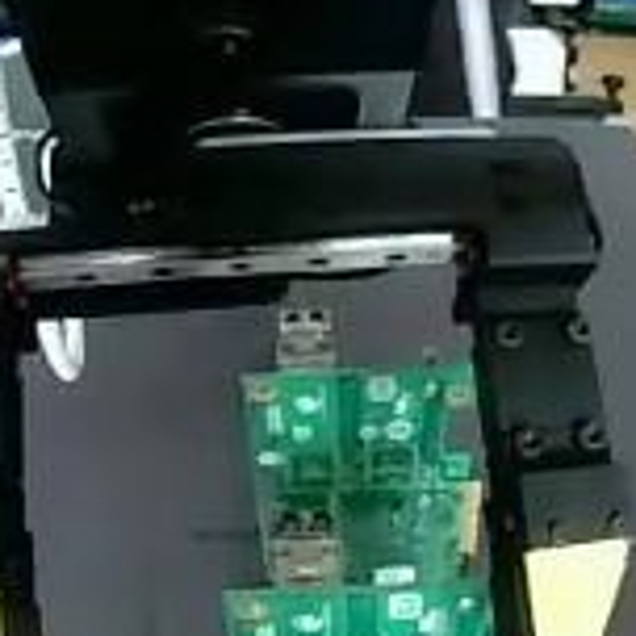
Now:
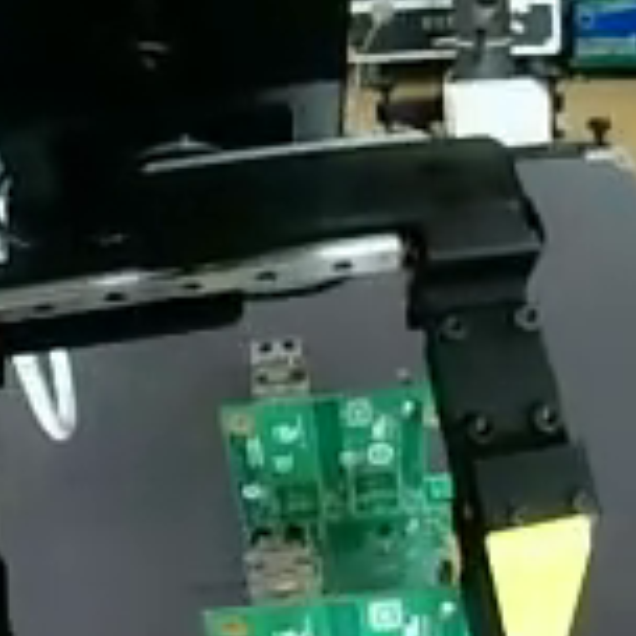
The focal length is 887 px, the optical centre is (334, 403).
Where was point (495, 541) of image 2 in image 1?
[535, 557]
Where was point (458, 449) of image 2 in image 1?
[502, 458]
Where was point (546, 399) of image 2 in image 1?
[591, 415]
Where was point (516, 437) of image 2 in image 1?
[562, 453]
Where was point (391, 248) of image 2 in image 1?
[444, 244]
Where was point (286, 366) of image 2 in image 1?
[313, 337]
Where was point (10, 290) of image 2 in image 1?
[52, 257]
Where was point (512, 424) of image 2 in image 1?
[559, 439]
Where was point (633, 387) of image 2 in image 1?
out of view
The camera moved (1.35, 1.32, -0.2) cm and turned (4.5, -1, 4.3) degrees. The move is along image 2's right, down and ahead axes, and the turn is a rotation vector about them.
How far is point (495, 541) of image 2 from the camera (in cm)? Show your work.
Same point in image 1: (535, 557)
Lens distortion: too large to triangulate
Depth by eye ≈ 14.0 cm
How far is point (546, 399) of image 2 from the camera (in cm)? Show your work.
Same point in image 1: (591, 415)
Lens distortion: too large to triangulate
Depth by eye ≈ 15.3 cm
